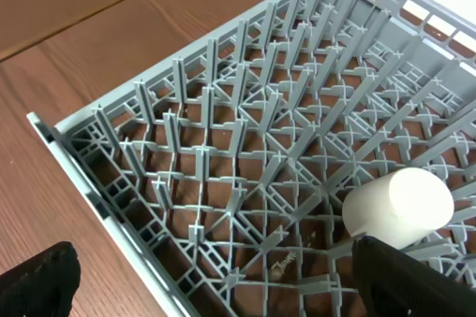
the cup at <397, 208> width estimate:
0.07 meters
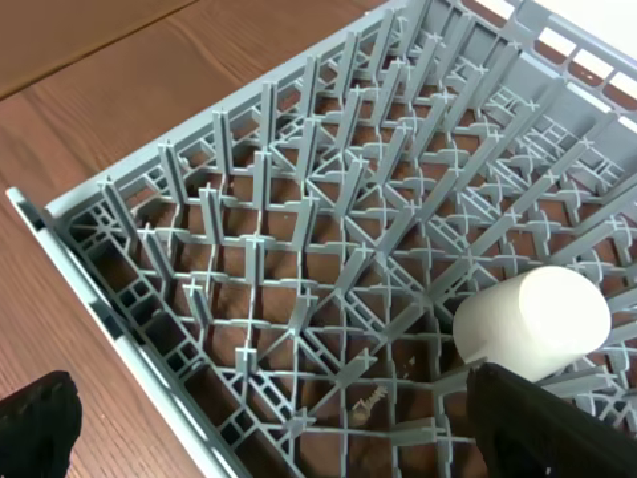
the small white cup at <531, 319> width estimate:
0.07 meters
